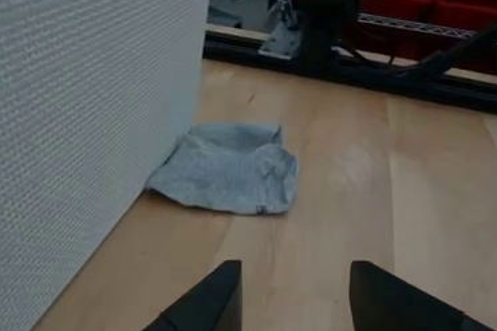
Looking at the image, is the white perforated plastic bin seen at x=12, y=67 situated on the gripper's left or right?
Left.
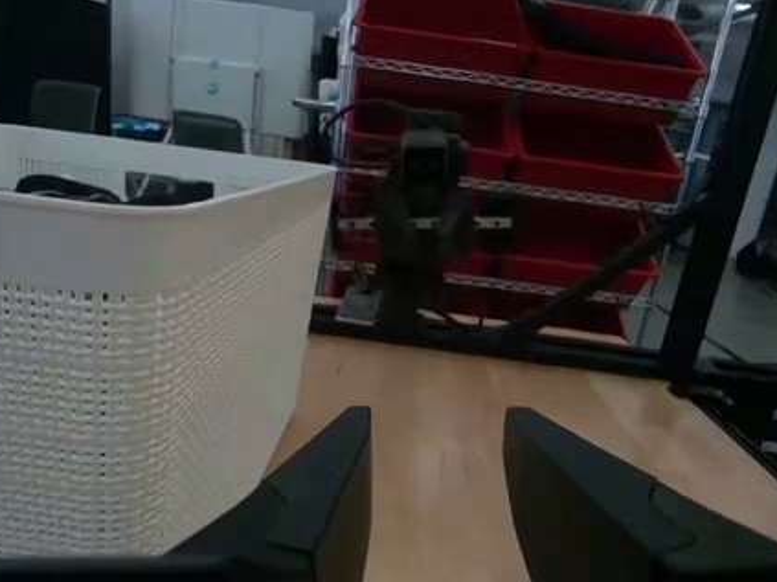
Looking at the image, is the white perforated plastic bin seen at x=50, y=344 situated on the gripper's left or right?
Left.
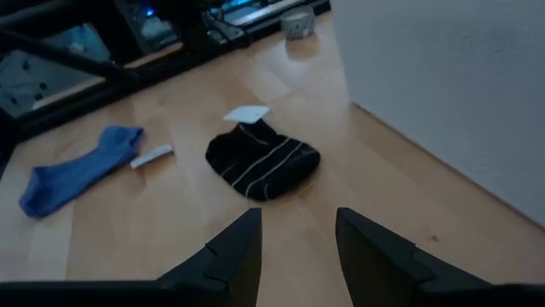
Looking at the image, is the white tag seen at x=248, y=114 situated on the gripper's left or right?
Left.
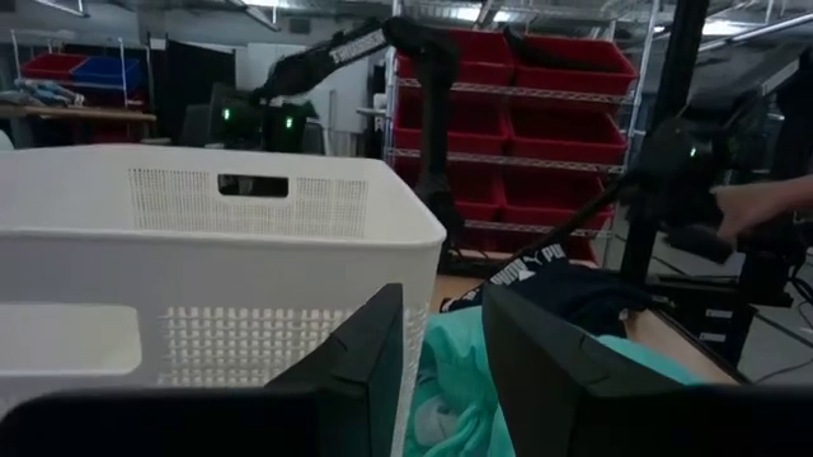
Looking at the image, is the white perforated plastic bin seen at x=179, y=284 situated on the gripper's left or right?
Left.
